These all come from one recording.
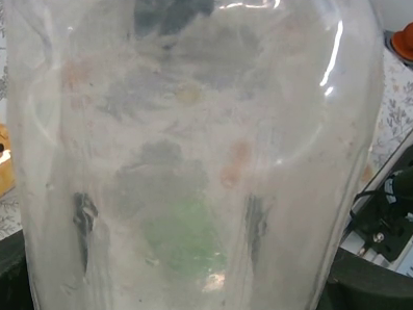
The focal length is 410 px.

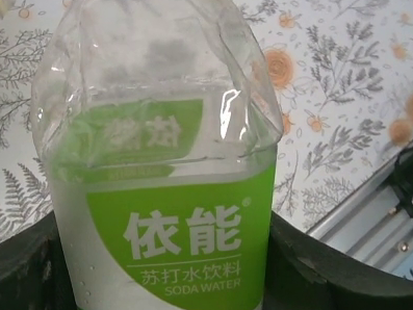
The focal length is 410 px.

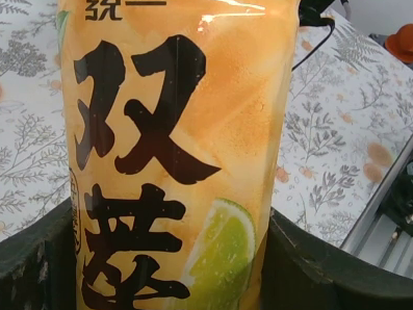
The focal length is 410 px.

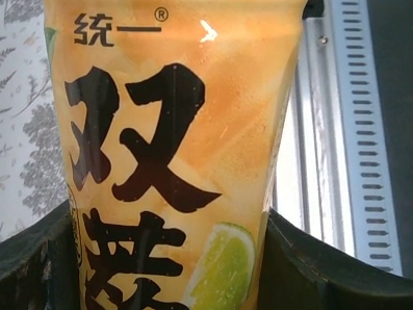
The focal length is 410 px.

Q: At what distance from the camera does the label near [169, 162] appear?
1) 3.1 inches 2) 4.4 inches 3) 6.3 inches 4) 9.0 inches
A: 1)
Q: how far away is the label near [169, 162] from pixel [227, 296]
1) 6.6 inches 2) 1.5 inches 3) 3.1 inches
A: 2)
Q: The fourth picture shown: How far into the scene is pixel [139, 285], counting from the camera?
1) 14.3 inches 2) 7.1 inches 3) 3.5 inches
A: 3)
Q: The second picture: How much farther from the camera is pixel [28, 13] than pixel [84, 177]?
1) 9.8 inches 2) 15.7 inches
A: 1)
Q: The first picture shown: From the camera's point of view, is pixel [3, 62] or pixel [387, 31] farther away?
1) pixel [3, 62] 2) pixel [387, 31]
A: 2)
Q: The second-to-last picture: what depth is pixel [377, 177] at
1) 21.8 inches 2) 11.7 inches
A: 1)
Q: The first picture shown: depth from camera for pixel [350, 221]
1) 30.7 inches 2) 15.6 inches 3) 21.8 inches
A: 3)
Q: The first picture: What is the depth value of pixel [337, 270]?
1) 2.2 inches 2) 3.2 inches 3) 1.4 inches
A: 2)
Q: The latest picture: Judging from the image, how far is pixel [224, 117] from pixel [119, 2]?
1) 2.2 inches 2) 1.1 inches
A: 2)
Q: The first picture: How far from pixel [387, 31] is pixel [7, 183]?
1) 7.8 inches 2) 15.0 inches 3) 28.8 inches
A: 3)
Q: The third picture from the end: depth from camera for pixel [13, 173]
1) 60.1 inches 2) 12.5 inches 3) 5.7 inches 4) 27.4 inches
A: 2)
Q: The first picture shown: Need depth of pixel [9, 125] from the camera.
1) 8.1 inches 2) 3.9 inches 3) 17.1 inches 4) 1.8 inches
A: 3)
